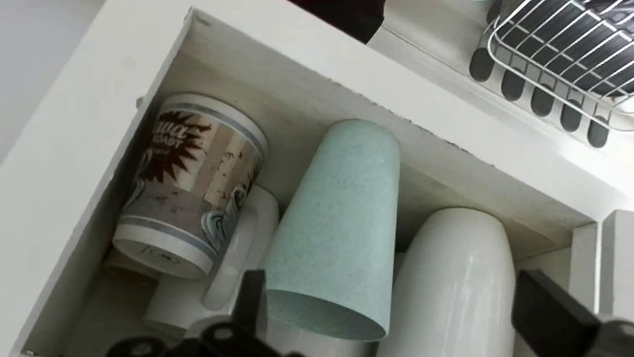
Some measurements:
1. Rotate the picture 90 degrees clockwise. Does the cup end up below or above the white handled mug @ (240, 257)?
below
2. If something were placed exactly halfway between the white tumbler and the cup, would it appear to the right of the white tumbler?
no
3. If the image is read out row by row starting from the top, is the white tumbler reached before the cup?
no
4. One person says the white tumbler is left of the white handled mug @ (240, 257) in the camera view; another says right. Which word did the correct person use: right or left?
right
